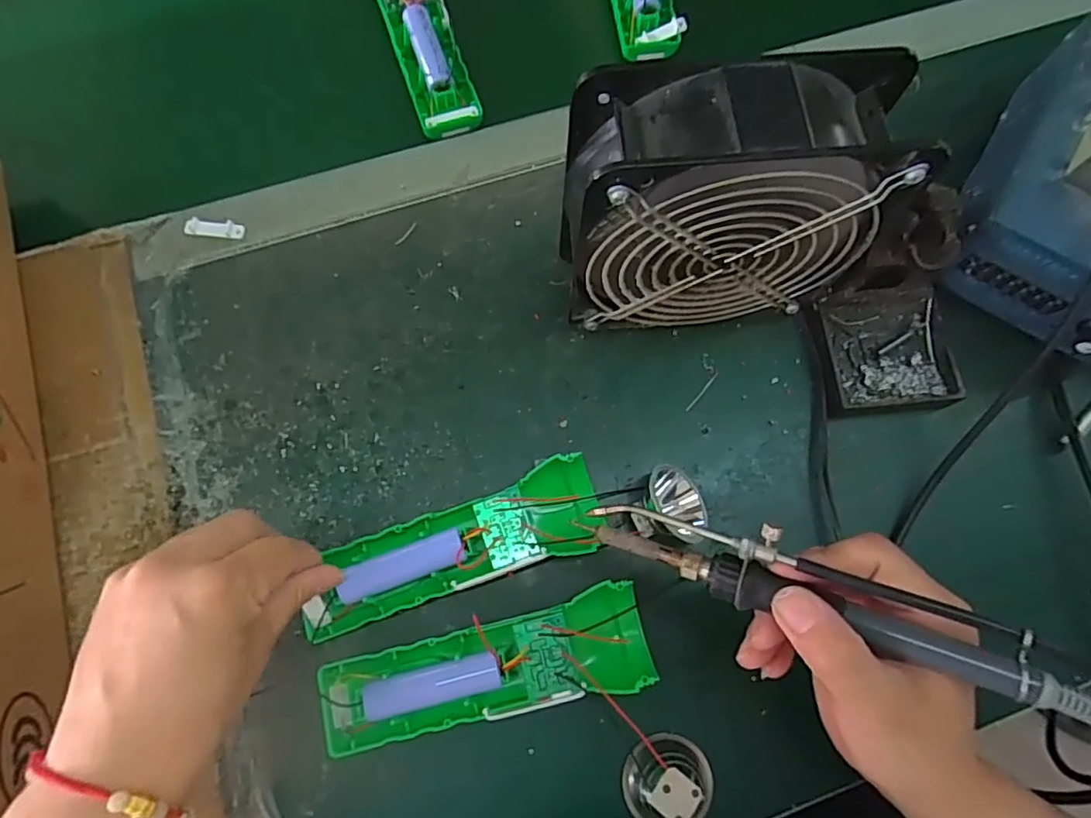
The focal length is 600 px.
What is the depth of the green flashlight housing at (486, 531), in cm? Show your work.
Endpoints: (311, 601), (595, 506)
Physical span ≈ 15.4 cm
Span in the image = √((595 - 311)² + (601 - 506)²) = 299 px
Distance = focal length × physical span / span in the image = 600 × 15.4 / 299 = 30.9 cm
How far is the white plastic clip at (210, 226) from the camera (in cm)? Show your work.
Endpoints: (184, 225), (245, 231)
Physical span ≈ 3.9 cm
Span in the image = √((245 - 184)² + (231 - 225)²) = 61 px
Distance = focal length × physical span / span in the image = 600 × 3.9 / 61 = 38.4 cm
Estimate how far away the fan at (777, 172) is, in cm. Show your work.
Endpoints: (567, 156), (948, 156)
Physical span ≈ 18.9 cm
Span in the image = 948 - 567 = 381 px
Distance = focal length × physical span / span in the image = 600 × 18.9 / 381 = 29.8 cm
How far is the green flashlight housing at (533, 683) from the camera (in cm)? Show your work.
Endpoints: (320, 701), (644, 632)
Physical span ≈ 16.5 cm
Span in the image = √((644 - 320)² + (701 - 632)²) = 331 px
Distance = focal length × physical span / span in the image = 600 × 16.5 / 331 = 29.9 cm
